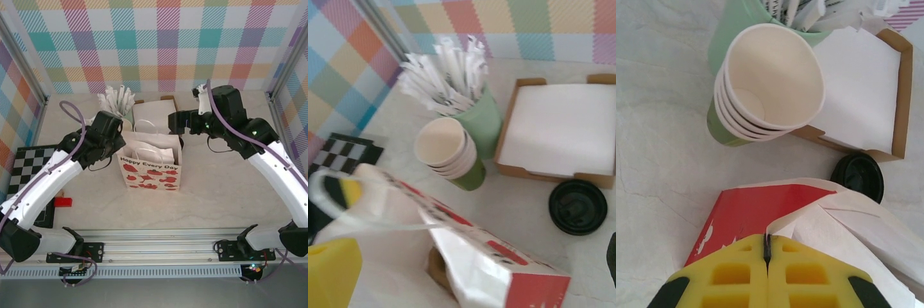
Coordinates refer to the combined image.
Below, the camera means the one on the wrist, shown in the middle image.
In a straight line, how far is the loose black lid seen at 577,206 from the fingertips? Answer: 36.5 cm
